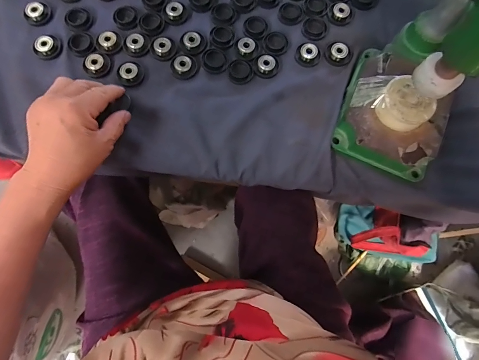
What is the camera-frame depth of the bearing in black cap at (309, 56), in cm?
38.3
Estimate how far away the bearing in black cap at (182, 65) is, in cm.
37.4
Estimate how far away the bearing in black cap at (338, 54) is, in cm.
38.4
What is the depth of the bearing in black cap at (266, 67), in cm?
38.0
